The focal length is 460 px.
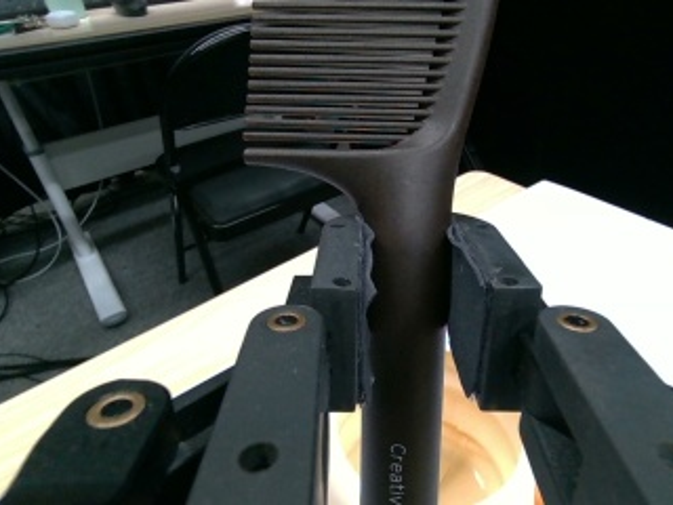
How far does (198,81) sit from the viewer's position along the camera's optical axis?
771 mm

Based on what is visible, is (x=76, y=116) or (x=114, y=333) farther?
(x=76, y=116)

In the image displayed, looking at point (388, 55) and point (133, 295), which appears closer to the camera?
point (388, 55)

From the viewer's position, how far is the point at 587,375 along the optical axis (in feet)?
0.192

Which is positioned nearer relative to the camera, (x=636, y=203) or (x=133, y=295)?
(x=636, y=203)

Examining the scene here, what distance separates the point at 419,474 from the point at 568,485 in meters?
0.053

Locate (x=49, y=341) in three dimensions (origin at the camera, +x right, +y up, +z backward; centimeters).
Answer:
(-76.7, -24.1, -128.7)

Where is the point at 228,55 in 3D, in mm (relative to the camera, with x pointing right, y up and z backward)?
(-174, 320, -757)

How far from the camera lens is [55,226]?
5.165ft

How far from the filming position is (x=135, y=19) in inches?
37.66

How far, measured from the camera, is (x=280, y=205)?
3.249 feet

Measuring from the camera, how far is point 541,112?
1.181 meters

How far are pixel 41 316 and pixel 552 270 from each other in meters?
1.423

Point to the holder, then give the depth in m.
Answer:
(476, 451), 0.259 m

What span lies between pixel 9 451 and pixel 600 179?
122.9 centimetres

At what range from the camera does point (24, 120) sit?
1266 mm

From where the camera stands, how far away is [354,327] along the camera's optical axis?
7.9 cm

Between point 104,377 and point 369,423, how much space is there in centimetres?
33.0
